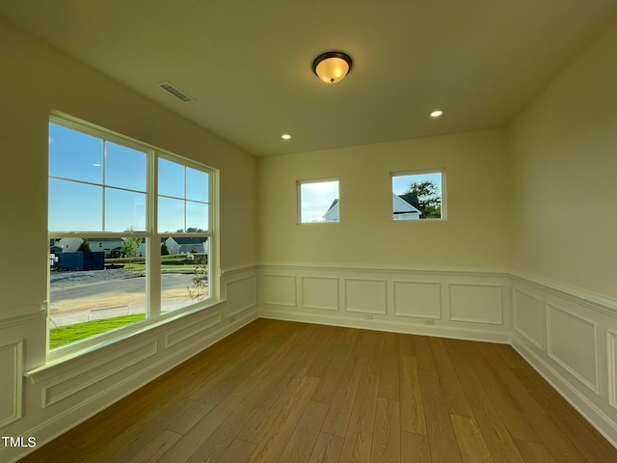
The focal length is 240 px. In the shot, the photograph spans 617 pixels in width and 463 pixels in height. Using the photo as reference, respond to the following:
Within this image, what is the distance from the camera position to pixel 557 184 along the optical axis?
2195 millimetres

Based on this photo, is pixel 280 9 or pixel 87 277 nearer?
pixel 280 9

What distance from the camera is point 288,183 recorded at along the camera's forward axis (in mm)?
4078

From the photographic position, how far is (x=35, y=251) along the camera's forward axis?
1.66m

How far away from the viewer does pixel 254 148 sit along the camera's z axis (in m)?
3.76

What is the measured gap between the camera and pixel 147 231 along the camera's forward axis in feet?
8.18

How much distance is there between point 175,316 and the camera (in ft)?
8.82

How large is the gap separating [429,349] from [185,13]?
3.82 metres

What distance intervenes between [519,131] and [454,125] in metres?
0.68

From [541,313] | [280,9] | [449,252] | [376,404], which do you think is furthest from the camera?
[449,252]

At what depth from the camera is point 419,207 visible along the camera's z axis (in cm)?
350

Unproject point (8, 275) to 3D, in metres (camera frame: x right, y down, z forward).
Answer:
(-1.90, 0.28, 1.53)

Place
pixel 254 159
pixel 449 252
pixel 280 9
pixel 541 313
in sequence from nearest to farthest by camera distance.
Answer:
pixel 280 9, pixel 541 313, pixel 449 252, pixel 254 159

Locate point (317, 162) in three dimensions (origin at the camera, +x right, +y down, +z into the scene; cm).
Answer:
(15, -111, 390)

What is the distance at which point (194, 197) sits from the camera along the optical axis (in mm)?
3088

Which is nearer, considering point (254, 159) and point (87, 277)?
point (87, 277)

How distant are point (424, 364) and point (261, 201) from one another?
129 inches

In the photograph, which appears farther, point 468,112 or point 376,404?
point 468,112

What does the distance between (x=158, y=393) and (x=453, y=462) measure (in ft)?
7.65

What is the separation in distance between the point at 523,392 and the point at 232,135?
13.6 feet

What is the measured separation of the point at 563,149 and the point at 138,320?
4.20 metres

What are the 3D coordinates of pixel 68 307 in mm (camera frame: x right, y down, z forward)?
(-1872, 591, 1896)

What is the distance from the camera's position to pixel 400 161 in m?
3.51
